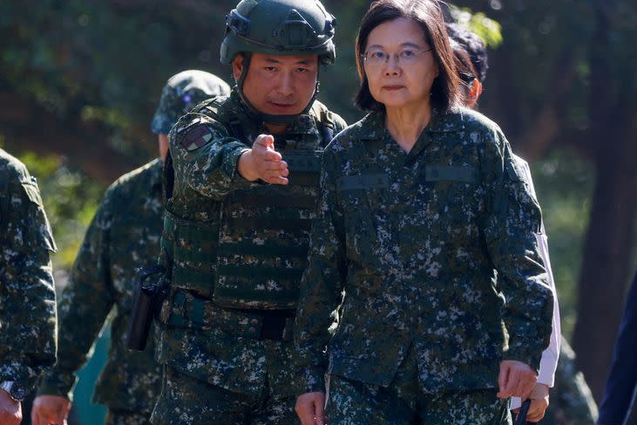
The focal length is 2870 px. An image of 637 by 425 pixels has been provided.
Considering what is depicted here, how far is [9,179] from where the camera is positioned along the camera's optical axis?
10800 millimetres

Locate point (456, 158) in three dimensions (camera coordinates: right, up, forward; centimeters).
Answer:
(44, 17, 914)

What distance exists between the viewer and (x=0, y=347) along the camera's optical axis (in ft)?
34.9

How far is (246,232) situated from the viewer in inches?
405

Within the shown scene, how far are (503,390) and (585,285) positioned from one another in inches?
931

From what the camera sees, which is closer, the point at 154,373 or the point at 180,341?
the point at 180,341

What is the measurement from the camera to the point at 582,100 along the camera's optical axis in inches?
1263

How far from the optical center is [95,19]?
23691 mm

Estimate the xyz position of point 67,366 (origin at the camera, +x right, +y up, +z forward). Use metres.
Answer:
(-1.17, -0.71, 13.36)

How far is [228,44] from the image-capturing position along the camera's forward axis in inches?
415

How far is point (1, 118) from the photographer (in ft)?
92.5

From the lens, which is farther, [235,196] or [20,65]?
[20,65]

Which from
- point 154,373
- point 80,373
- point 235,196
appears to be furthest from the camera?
point 80,373

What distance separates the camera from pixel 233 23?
1059 centimetres

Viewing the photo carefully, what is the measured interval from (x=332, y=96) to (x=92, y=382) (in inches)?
117

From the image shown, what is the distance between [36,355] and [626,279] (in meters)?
22.9

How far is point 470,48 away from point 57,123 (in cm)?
1690

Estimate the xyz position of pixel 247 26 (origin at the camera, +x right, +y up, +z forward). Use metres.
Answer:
(-0.26, 0.67, 10.44)

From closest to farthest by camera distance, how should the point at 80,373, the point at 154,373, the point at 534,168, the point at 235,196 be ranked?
the point at 235,196
the point at 154,373
the point at 80,373
the point at 534,168

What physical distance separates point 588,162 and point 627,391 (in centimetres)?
2348

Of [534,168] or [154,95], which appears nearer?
[154,95]

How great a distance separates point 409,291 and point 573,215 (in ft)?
134

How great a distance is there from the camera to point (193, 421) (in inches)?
396
